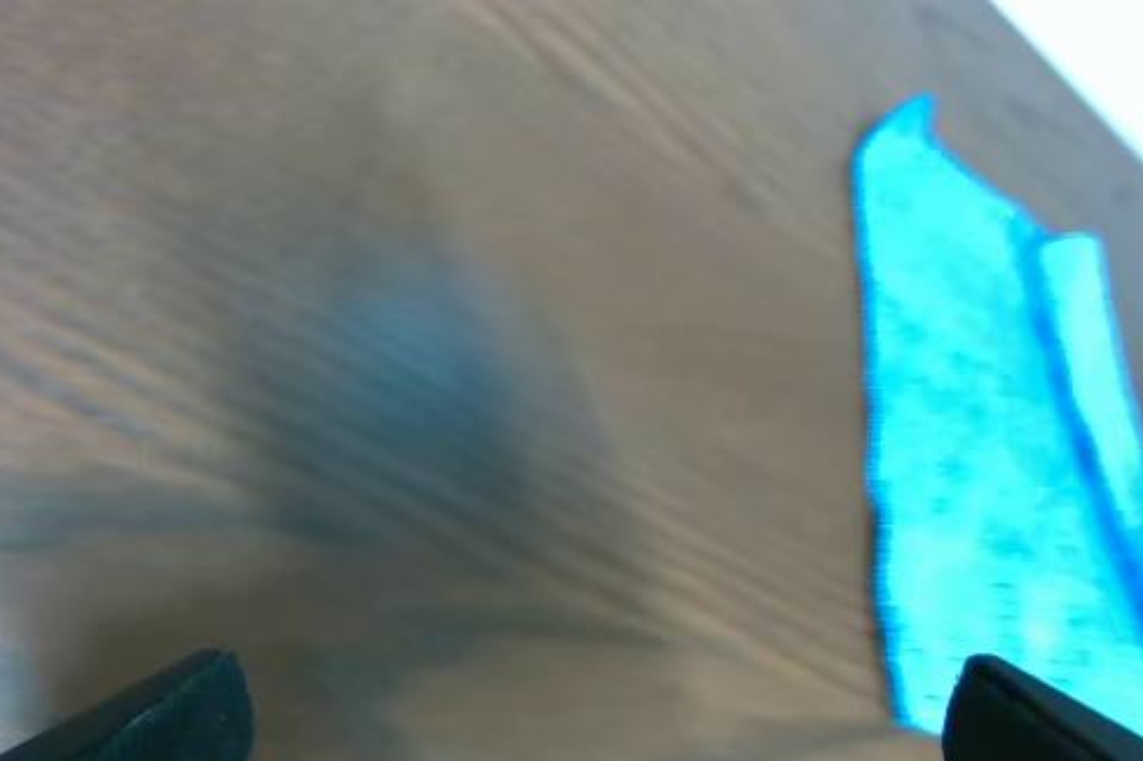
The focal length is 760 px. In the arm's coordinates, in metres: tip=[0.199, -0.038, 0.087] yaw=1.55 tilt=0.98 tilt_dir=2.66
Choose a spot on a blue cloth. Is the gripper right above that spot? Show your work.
Blue cloth: pixel (1031, 574)
Going straight down, the gripper lands at: (341, 704)
Offset right in the picture ≈ 0.310 m
Offset up in the picture ≈ 0.064 m
Picture right, in the arm's axes = (cos(yaw), sin(yaw)) = (cos(1.55), sin(1.55)) = (0.021, 1.000)
Picture up, in the arm's axes = (-sin(yaw), cos(yaw)) = (-1.000, 0.021)
Move = offset right × picture right + offset up × picture up = 0.310 × (0.021, 1.000) + 0.064 × (-1.000, 0.021) = (-0.057, 0.311) m
Target = tip + move = (0.199, -0.038) + (-0.057, 0.311) = (0.142, 0.273) m
Distance to move = √((-0.057)² + 0.311²) = 0.316 m
Lined up (within 0.02 m)? 0.316 ≥ 0.02, so no
